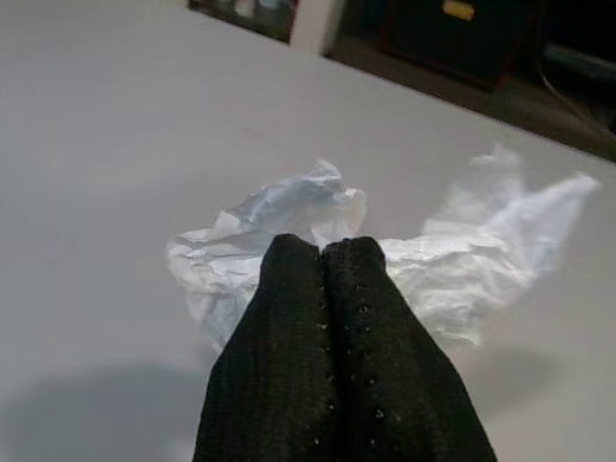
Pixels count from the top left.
what depth is the spot at 506,398 at
approx. 22.6 cm
In the actual world, the spot at 506,398 is how far from the spot at 322,219?
approx. 15.3 cm
Which is further off, the spot at 322,219 or the spot at 17,459?
the spot at 17,459
Tell me whether the spot at 306,249 is closer to the camera than the spot at 302,395.
no
So how far away from us is the spot at 361,394 in this picture?
approx. 6.1 cm
Tell me the distance from the viewpoint to the spot at 361,273.
approx. 7.9 cm
